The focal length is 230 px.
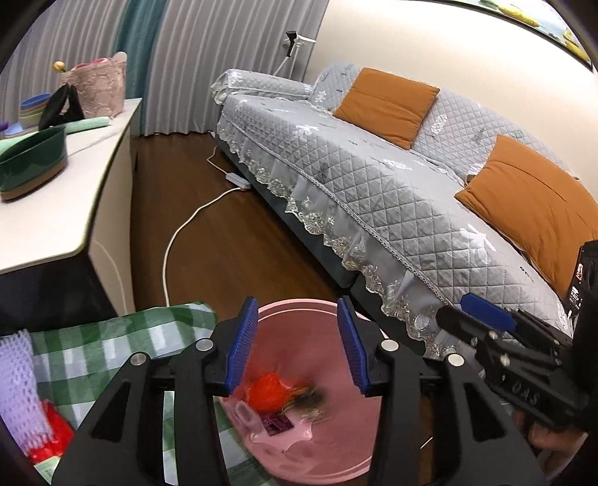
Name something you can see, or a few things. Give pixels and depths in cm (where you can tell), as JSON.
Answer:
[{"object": "white cabinet", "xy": [75, 209]}, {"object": "red plastic bag", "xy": [267, 391], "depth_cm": 34.8}, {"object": "white cable", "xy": [179, 229]}, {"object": "pink bin", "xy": [299, 314], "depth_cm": 32.0}, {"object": "small purple wrapper", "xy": [279, 424], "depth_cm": 35.8}, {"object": "green checked cloth", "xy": [112, 344]}]

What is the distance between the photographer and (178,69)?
1220 mm

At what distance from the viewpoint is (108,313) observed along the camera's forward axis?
0.171 metres

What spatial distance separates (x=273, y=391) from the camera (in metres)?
0.351

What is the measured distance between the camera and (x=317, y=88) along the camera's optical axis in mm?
1435

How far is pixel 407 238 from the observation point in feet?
1.487

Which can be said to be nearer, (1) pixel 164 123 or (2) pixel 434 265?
(2) pixel 434 265

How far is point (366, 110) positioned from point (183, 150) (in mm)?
1193

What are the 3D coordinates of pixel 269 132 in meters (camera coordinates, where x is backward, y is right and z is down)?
(-0.809, -0.114, -0.427)

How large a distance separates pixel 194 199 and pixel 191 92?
1207mm

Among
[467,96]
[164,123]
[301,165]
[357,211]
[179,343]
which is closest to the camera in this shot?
[179,343]

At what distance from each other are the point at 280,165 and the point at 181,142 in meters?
1.194

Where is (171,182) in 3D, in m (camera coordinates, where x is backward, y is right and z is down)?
(-0.995, -0.636, -0.308)

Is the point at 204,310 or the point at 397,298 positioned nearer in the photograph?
the point at 204,310

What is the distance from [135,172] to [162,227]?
0.589 meters

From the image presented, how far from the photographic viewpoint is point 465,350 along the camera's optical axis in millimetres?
350

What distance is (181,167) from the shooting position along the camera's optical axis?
1142mm

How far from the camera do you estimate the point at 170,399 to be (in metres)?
0.142
